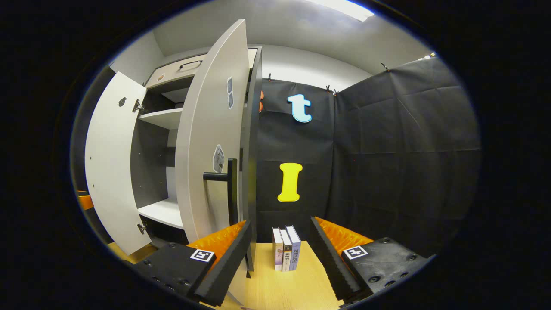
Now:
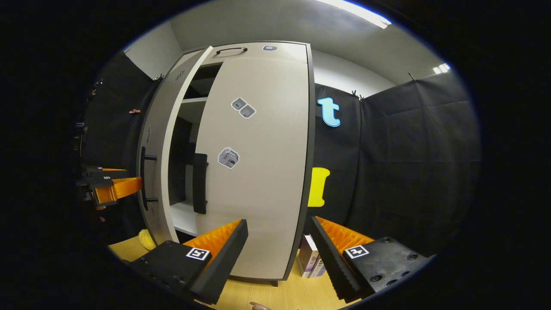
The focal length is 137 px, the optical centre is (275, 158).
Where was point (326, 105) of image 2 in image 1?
[297, 102]
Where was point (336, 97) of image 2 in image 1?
[308, 93]
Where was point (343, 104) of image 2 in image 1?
[316, 99]
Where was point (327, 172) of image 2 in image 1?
[299, 167]
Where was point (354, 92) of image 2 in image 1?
[327, 87]
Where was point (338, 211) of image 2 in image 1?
[317, 205]
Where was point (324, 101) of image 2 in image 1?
[295, 98]
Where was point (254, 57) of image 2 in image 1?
[205, 70]
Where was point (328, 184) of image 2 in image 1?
[302, 179]
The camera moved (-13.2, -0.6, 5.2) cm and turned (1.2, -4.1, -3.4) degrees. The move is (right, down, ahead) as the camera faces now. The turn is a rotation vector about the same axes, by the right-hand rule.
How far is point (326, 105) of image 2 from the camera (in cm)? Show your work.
Same point in image 1: (297, 102)
Lens distortion: too large to triangulate
Depth ≈ 100.7 cm
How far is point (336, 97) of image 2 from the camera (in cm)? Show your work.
Same point in image 1: (308, 93)
Lens distortion: too large to triangulate
Depth ≈ 103.8 cm
